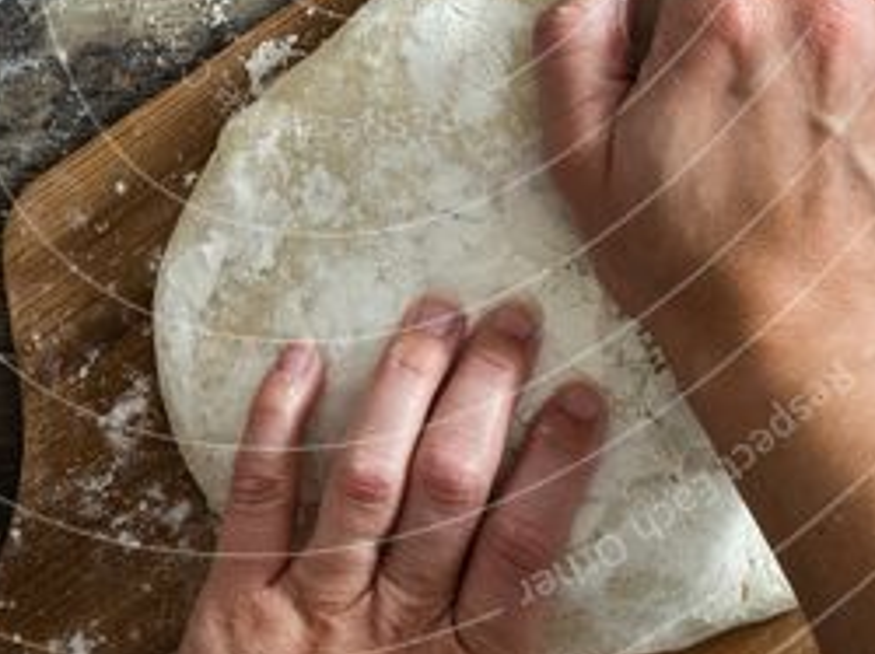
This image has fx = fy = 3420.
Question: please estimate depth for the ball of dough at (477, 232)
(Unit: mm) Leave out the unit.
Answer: 866

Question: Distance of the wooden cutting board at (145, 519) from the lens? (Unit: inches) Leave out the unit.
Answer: 35.3

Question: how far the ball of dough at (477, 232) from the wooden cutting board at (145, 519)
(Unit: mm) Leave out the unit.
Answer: 121

